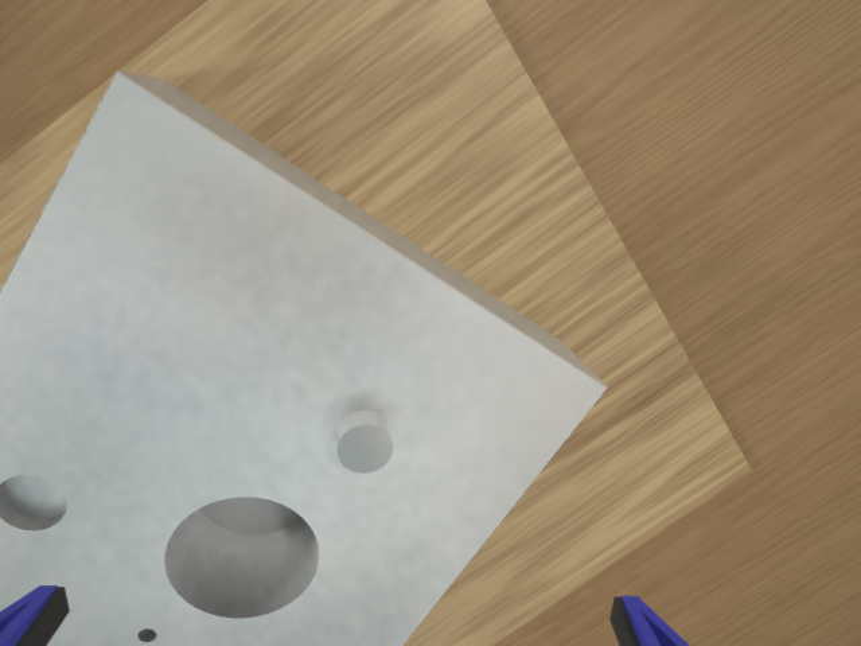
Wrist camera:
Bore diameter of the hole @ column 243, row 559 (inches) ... 2 inches
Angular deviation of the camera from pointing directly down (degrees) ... 22 deg
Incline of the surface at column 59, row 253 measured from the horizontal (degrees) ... 0 deg
